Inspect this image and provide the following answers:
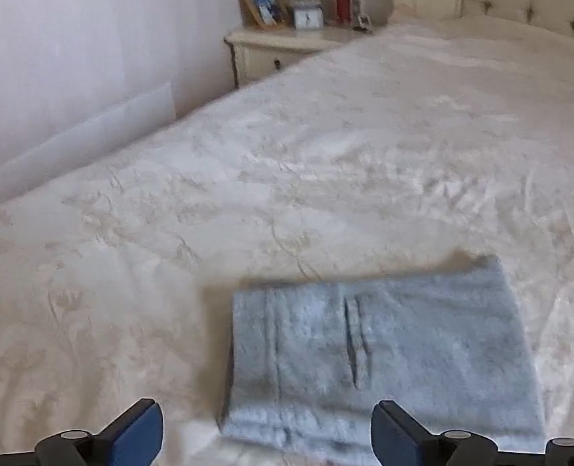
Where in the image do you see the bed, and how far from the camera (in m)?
(406, 173), 0.701 m

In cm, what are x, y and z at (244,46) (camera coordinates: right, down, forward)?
(-13.9, -63.1, 158.8)

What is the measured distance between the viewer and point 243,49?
5.242 ft

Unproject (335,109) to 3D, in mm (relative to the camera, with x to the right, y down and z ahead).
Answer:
(87, -225, 875)

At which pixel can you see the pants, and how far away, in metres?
(379, 366), 0.418 metres

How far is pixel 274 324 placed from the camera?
45.3 cm

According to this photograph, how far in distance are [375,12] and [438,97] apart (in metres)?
0.831

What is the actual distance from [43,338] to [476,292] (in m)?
0.436

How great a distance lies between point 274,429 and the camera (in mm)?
368

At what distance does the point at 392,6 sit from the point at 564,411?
1.509m

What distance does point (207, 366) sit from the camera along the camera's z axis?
42.6cm

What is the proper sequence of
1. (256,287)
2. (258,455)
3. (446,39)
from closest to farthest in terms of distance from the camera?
(258,455) → (256,287) → (446,39)

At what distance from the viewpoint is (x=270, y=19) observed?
5.405 feet

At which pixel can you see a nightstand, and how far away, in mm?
(280,47), 1519 mm

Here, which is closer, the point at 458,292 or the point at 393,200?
the point at 458,292

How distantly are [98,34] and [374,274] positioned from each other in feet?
3.486

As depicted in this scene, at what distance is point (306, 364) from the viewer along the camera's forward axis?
16.38 inches

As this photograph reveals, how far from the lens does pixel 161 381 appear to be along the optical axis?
0.413 meters

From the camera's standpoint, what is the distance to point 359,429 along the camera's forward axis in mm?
363

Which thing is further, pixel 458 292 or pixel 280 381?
pixel 458 292
